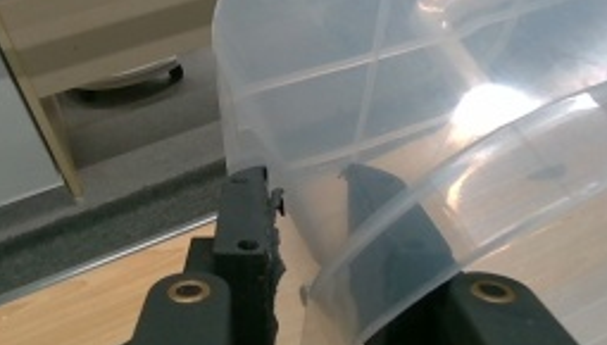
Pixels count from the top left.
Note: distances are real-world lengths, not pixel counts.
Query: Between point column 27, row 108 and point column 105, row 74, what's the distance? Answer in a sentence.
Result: The distance from point column 27, row 108 to point column 105, row 74 is 0.21 m.
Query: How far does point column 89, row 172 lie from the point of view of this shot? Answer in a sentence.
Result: From the lens, point column 89, row 172 is about 1.52 m away.
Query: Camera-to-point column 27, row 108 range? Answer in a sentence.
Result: The estimated depth of point column 27, row 108 from the camera is 1.24 m.
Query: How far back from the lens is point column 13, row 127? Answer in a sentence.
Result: From the viewpoint of this photo, point column 13, row 127 is 1.23 m away.
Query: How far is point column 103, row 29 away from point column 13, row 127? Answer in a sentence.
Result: A straight line from point column 103, row 29 to point column 13, row 127 would be 0.33 m long.
